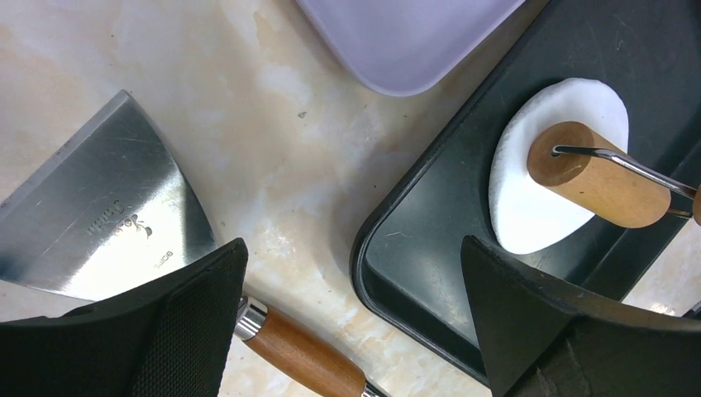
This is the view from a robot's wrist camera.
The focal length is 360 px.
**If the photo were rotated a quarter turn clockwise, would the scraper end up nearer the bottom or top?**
Top.

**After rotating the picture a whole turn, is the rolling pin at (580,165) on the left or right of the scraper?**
Right.

